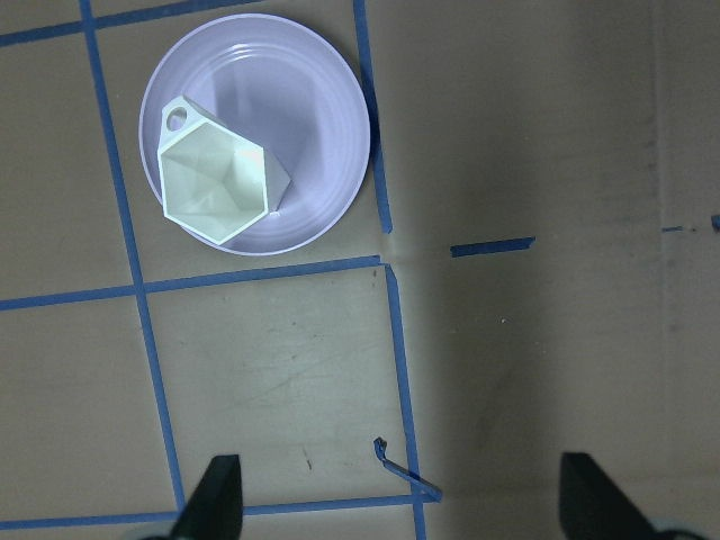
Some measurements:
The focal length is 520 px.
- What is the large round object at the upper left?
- A pale purple plate
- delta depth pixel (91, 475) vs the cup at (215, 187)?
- 9.0cm.
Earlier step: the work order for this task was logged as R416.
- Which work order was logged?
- The work order logged was R416.
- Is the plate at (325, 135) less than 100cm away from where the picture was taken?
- Yep.
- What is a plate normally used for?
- Serving or holding food
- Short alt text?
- Tabletop marked with a blue grid, with dishware on it
